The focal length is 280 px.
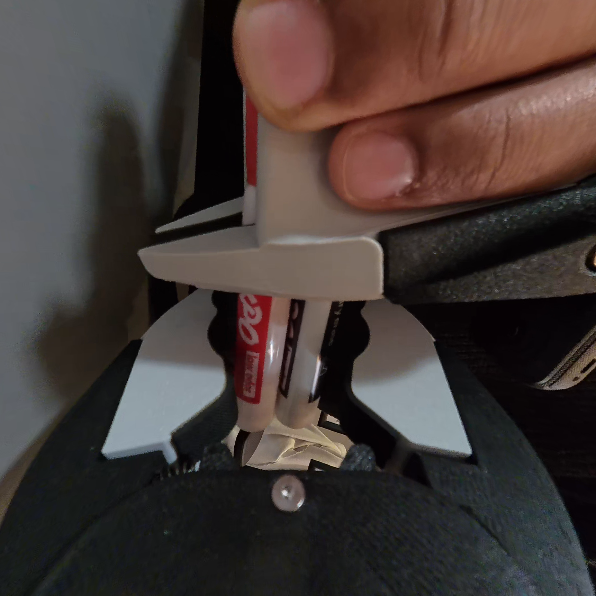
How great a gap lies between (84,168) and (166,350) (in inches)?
2.57

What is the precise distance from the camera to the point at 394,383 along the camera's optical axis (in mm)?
76

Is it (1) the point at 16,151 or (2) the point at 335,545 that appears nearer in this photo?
(2) the point at 335,545

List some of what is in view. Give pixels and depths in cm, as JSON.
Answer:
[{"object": "red-labelled marker", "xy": [253, 359], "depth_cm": 9.5}, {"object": "black-labelled marker", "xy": [302, 362], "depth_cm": 9.9}]

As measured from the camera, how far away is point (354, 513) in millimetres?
47

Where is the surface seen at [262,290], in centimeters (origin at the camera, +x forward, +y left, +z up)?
(6.4, 0.8, 0.2)

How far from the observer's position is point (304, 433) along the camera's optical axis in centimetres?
116.3

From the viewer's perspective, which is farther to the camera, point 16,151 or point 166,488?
point 16,151

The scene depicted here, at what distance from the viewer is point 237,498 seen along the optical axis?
0.159ft

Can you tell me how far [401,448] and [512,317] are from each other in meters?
0.098

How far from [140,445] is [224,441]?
1.182ft

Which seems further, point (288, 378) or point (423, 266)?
point (288, 378)

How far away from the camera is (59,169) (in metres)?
0.082

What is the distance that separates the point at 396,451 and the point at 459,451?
0.042 feet

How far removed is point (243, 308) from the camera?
88 mm

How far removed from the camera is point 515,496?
5.3 cm

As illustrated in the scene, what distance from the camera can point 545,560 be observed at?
4.5 cm

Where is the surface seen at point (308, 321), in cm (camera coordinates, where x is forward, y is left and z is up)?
(9.0, -0.3, -0.8)
